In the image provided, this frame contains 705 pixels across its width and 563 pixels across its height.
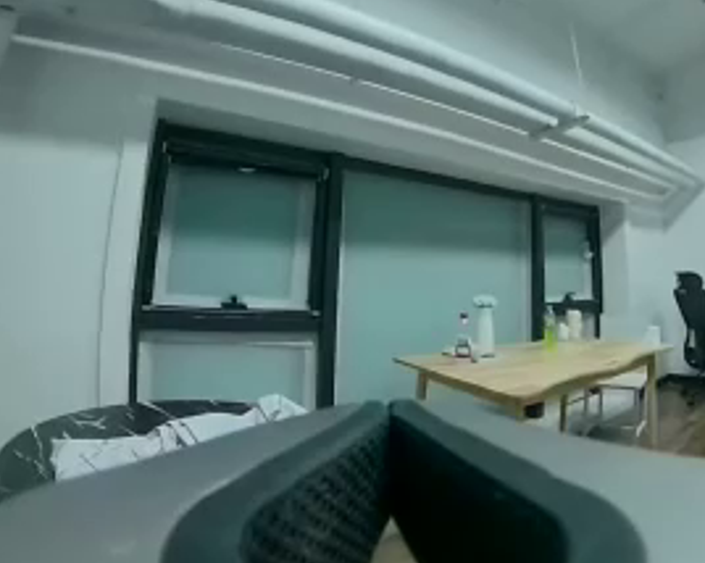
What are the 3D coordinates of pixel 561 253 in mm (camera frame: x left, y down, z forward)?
(-1700, -180, 2995)

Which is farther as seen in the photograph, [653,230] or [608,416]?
[653,230]

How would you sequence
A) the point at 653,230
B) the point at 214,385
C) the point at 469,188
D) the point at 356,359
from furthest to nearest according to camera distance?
the point at 653,230 → the point at 469,188 → the point at 356,359 → the point at 214,385

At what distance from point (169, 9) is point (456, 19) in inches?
64.92

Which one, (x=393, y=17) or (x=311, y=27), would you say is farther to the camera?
(x=393, y=17)

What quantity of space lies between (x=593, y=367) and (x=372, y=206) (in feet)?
4.51

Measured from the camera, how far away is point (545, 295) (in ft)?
9.48

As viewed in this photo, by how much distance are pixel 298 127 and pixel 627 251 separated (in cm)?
288.7

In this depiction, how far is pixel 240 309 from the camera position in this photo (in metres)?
1.86

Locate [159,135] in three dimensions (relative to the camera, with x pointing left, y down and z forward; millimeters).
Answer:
(882, -625, 1620)

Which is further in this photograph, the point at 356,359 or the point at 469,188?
the point at 469,188

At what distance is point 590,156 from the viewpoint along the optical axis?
2467 millimetres

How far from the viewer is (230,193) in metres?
1.85

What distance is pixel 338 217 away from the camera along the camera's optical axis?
6.576ft

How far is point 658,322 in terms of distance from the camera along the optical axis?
3.14 m

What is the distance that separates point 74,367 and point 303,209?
1245 mm

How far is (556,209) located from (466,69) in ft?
6.23

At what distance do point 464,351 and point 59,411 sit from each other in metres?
1.58

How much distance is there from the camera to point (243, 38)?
1241 millimetres

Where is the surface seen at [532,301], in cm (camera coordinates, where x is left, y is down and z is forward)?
(-130.3, 17.6, 275.6)

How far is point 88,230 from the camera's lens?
130.8 cm

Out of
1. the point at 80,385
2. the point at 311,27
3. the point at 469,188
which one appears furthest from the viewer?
the point at 469,188

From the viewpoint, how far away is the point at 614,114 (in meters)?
2.78
